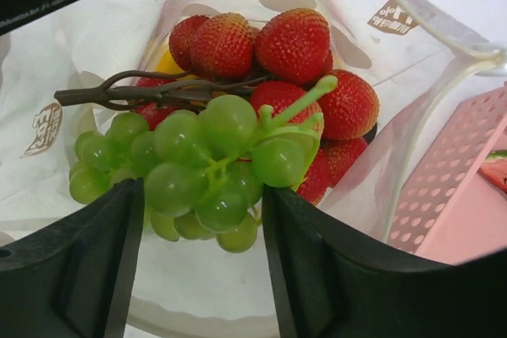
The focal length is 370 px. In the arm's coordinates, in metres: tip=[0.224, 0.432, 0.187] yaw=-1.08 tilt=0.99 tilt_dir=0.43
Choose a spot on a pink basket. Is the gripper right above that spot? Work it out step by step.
Pink basket: at (459, 220)
Going straight down, the gripper lands at: (201, 184)
Gap right in the image ≈ 0.260 m
Gap up in the image ≈ -0.036 m
Image right, in the arm's axes = (cos(yaw), sin(yaw)) = (cos(-1.08), sin(-1.08)) = (0.471, -0.882)
Image up, in the arm's axes = (-sin(yaw), cos(yaw)) = (0.882, 0.471)
Move = gap right × image right + gap up × image up = 0.260 × (0.471, -0.882) + (-0.036) × (0.882, 0.471) = (0.091, -0.246) m
New position = tip + move = (0.224, 0.432) + (0.091, -0.246) = (0.315, 0.186) m
Distance to move = √(0.091² + (-0.246)²) = 0.262 m
Lined up (within 0.02 m)? 0.262 ≥ 0.02, so no
